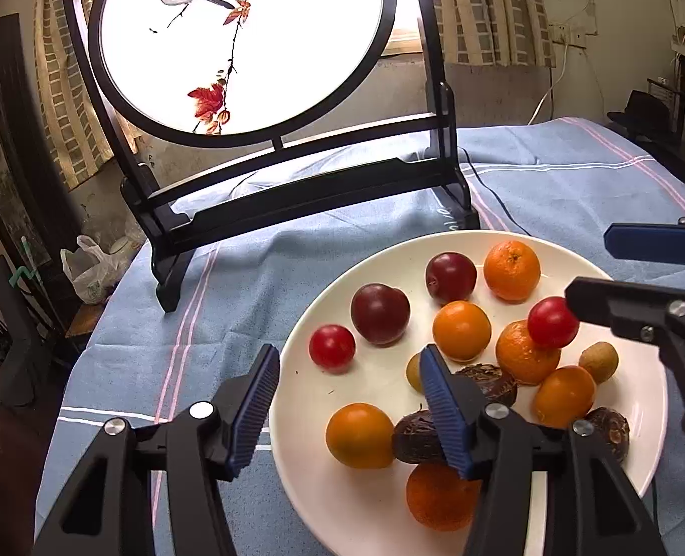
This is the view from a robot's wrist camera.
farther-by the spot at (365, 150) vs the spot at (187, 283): 140 millimetres
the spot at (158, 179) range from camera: 997 millimetres
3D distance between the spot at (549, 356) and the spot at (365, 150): 424 millimetres
